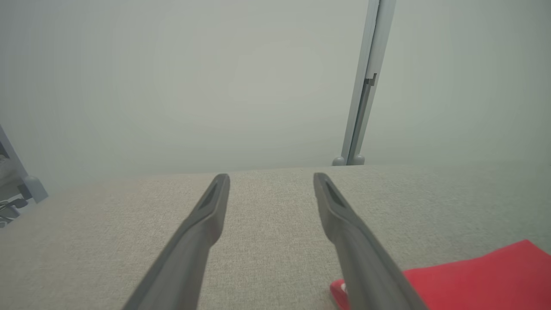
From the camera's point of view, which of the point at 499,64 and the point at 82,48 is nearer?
the point at 82,48

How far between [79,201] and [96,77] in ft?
1.192

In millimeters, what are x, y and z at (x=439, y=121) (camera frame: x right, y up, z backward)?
(555, 146, -697)

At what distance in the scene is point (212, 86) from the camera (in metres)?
0.556

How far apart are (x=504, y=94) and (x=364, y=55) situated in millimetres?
540

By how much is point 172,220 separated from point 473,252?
1.139ft

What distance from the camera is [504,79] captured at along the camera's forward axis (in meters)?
0.643

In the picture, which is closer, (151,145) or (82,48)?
(82,48)

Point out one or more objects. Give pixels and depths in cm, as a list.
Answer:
- garment [481, 280]: 15.9 cm
- grey post [366, 86]: 62.9 cm

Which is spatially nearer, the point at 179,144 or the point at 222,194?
the point at 222,194

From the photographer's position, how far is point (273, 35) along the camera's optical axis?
0.521 m

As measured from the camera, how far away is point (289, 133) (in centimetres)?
65.4

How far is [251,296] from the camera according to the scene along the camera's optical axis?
0.180 metres

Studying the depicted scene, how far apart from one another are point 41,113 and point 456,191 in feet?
3.075

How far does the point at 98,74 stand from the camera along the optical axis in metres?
0.500

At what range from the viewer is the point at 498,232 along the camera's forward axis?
0.243 metres

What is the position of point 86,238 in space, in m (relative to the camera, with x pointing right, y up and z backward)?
(-0.222, -0.087, -0.238)

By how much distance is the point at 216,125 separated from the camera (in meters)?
0.608
